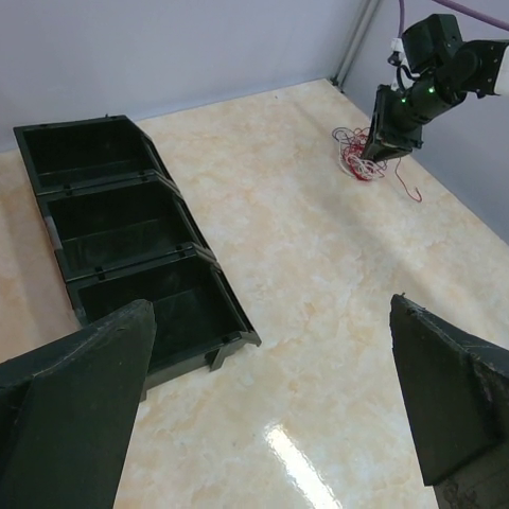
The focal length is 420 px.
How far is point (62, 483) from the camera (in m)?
0.09
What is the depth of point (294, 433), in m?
0.46
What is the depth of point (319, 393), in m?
0.50
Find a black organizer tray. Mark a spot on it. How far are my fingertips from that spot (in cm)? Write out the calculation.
Where the fingertips would meet: at (270, 308), depth ≈ 14.9 cm
Black organizer tray: at (95, 151), depth ≈ 58.3 cm
Forward = object depth - fingertip depth = 58.3 - 14.9 = 43.4 cm
Right of the fingertips ≈ -24.3 cm
Down from the fingertips ≈ -16.6 cm
Distance = sqrt(forward^2 + right^2 + down^2) = sqrt(43.4^2 + (-24.3)^2 + (-16.6)^2) = 52.4 cm
